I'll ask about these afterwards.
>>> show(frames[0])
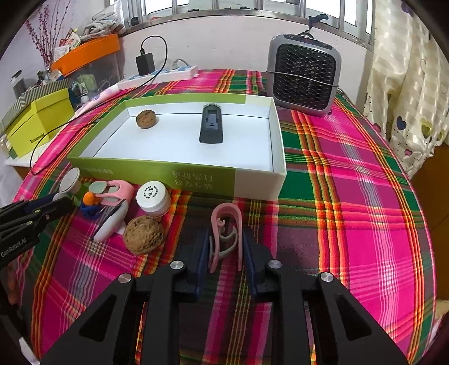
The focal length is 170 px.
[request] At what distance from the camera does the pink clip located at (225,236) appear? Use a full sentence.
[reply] The pink clip located at (225,236) lies at roughly 12.5 cm from the camera.
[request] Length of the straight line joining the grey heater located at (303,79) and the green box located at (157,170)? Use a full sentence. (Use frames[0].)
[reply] A straight line from the grey heater located at (303,79) to the green box located at (157,170) would be 23.7 cm long.
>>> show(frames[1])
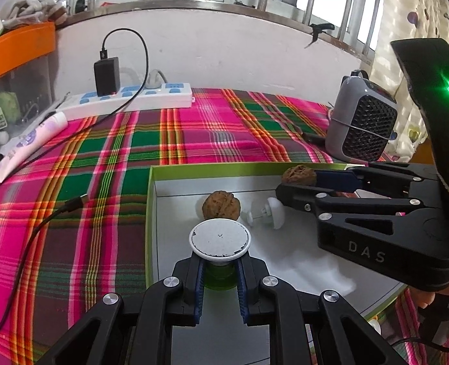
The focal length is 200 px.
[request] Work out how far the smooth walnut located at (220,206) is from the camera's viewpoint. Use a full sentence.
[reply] The smooth walnut located at (220,206) sits 14.1 cm from the camera.
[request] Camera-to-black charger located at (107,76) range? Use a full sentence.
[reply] Relative to the camera, the black charger located at (107,76) sits at a depth of 25.3 cm.
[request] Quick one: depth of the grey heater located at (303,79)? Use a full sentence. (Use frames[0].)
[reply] The grey heater located at (303,79) lies at roughly 19.9 cm from the camera.
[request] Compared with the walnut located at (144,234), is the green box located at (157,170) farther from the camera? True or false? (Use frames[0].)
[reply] True
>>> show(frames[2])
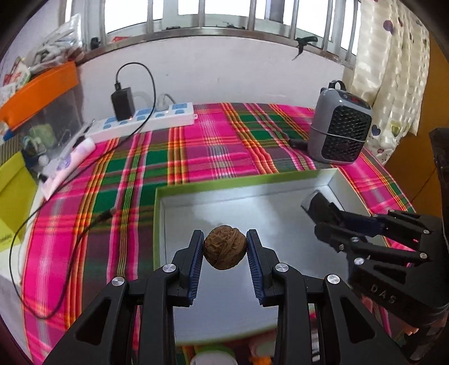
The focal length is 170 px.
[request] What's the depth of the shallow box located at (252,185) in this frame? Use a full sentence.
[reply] Measured from the camera, the shallow box located at (252,185) is 19.4 cm away.
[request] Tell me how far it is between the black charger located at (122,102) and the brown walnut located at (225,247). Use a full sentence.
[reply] Measured point to point, the black charger located at (122,102) and the brown walnut located at (225,247) are 33.9 cm apart.
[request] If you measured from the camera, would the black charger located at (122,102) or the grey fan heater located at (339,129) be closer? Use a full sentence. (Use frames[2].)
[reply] When the black charger located at (122,102) and the grey fan heater located at (339,129) are compared by distance to the camera, the closer is the grey fan heater.
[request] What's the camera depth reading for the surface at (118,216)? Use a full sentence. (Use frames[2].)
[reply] Looking through the camera, the surface at (118,216) is about 18.0 cm away.
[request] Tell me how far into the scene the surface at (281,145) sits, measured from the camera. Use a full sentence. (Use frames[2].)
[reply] The photo places the surface at (281,145) at a depth of 29.4 cm.
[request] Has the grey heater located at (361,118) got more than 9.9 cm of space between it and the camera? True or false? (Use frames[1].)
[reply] True
